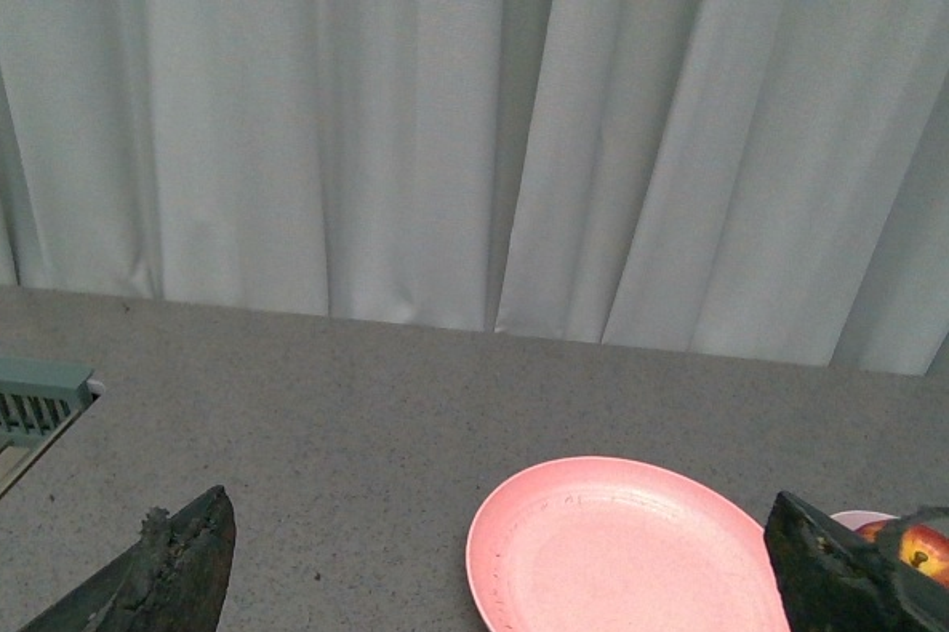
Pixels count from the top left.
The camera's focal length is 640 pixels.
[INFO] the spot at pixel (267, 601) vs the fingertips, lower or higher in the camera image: Lower.
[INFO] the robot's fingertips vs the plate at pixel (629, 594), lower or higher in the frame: Higher.
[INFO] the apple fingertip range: 426 mm.
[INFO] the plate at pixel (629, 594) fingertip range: 374 mm.
